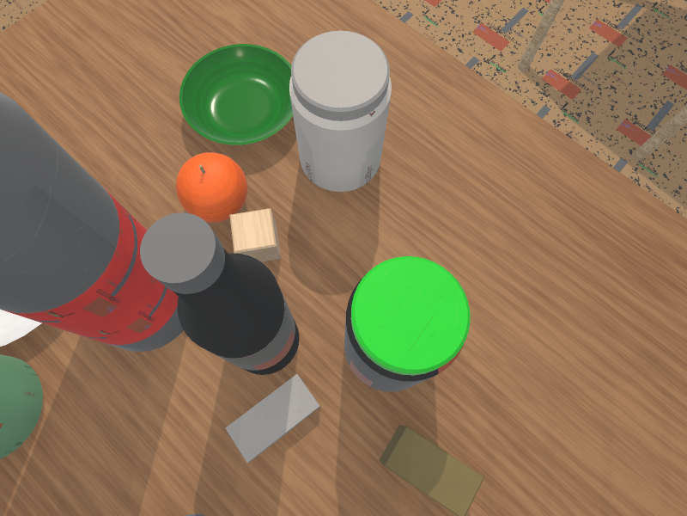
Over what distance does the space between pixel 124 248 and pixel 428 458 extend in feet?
0.802

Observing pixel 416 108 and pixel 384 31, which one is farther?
pixel 384 31

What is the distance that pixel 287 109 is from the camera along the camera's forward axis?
0.468 metres

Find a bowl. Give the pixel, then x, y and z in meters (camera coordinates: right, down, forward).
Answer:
(237, 95), at (-0.108, -0.166, 0.485)

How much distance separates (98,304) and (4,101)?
0.404ft

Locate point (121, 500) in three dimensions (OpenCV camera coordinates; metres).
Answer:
(-0.172, 0.188, 0.369)

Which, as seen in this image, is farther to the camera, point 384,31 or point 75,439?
point 384,31

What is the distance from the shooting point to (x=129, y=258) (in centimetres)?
28.8

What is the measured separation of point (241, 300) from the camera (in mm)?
242

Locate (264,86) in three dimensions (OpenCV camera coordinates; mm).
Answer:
(-81, -176, 488)

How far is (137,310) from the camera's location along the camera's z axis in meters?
0.324

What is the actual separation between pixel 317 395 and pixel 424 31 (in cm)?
123.0

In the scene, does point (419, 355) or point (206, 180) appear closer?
point (419, 355)

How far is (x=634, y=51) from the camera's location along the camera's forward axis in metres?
1.321

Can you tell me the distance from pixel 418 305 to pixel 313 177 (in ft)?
0.671

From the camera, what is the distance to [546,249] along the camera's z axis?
438 millimetres

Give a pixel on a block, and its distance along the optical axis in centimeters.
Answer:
[272, 418], 37.3 centimeters

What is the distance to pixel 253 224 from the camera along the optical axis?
1.328ft

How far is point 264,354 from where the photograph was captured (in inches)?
12.17
